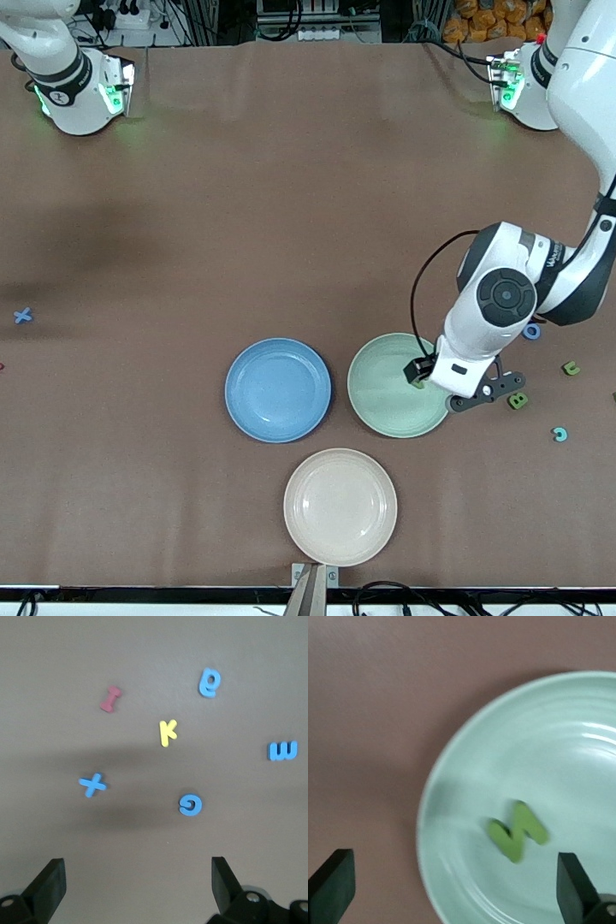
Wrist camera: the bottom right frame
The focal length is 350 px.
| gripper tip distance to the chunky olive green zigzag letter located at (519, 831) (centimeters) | 6.4 |
